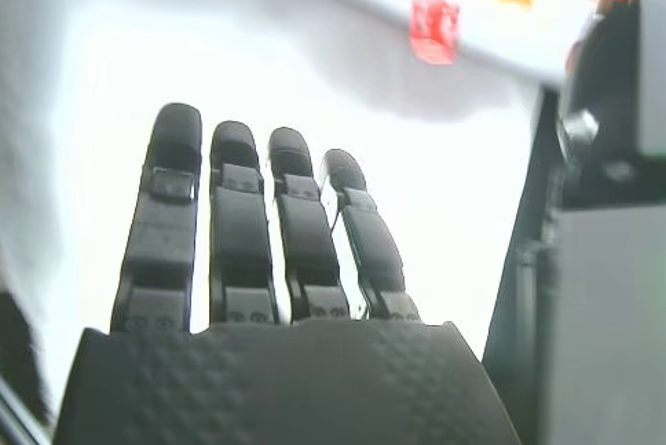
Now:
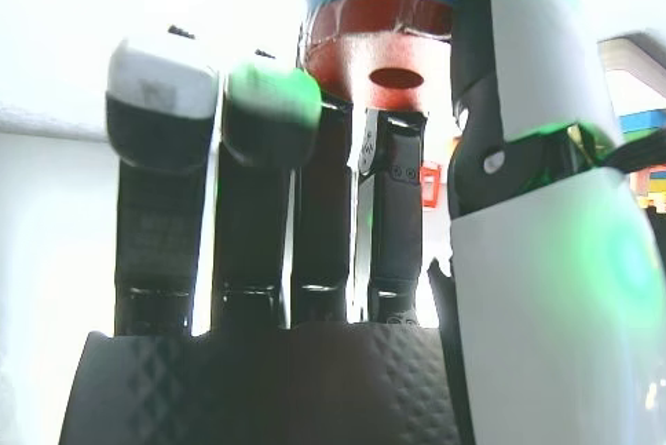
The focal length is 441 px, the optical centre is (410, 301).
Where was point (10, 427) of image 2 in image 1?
[35, 180]
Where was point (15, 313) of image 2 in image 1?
[52, 66]
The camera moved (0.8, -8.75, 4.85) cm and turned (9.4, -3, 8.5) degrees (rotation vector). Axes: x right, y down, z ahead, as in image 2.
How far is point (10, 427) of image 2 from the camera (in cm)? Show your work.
Same point in image 1: (35, 180)
Lens distortion: too large to triangulate
Depth: about 30.0 cm
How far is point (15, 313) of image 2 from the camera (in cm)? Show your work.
Same point in image 1: (52, 66)
Lens distortion: too large to triangulate
Depth: about 28.6 cm
